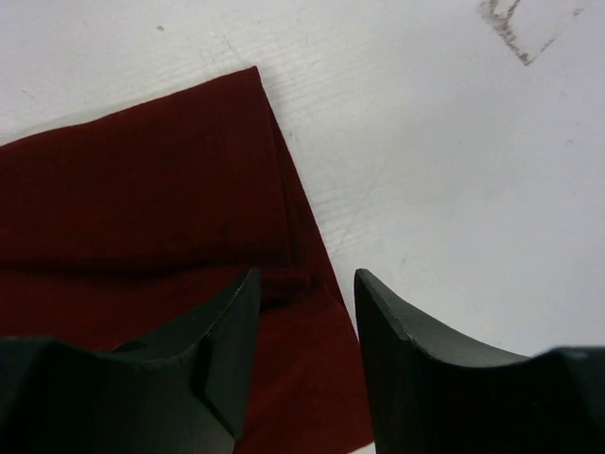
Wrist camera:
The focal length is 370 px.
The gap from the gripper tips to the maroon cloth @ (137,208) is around nine centimetres.
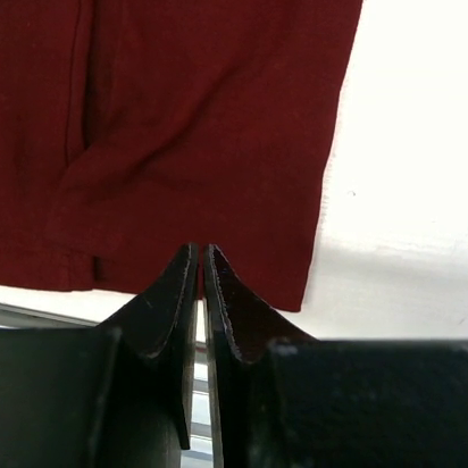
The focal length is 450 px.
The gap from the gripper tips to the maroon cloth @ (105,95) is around eleven centimetres.
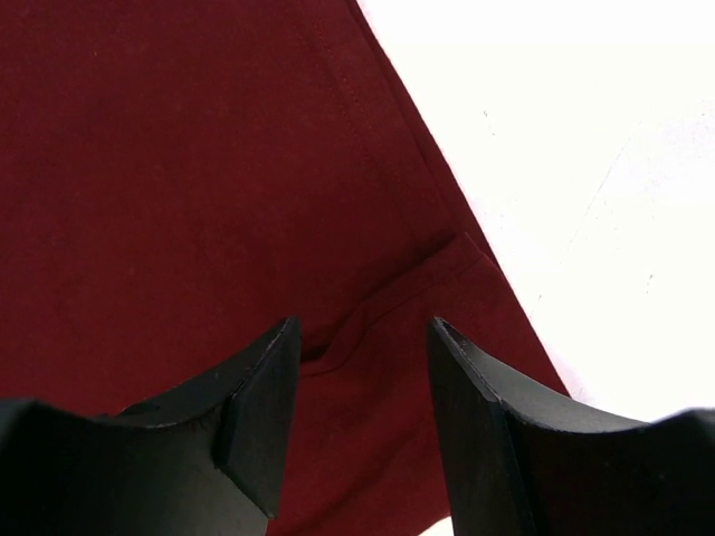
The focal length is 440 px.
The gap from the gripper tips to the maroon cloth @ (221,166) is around nine centimetres.
